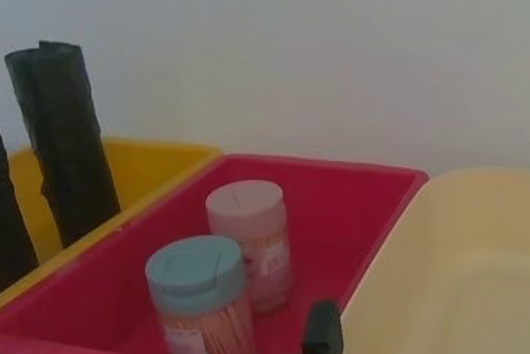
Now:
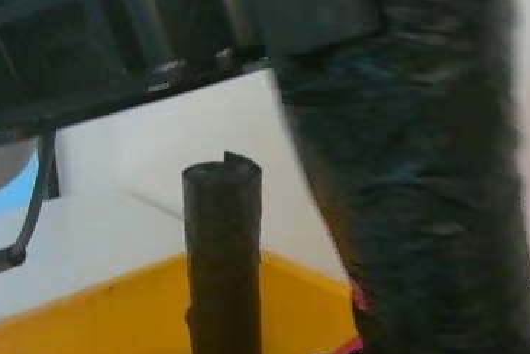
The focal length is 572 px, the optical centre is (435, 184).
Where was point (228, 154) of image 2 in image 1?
[43, 43]
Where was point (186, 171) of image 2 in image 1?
[8, 56]
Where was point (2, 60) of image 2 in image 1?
out of view
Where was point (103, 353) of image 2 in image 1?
out of view
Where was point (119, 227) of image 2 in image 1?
out of view
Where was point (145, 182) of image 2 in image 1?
out of view
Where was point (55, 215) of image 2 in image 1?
out of view
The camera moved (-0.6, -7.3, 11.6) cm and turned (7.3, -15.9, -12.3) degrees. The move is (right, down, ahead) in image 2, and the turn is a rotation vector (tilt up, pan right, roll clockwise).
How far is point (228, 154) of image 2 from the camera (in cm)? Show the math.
Same point in image 1: (43, 43)
Lens distortion: too large to triangulate
Depth ≈ 37.1 cm
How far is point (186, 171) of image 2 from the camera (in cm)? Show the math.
Same point in image 1: (8, 56)
Lens distortion: too large to triangulate
Depth ≈ 34.0 cm
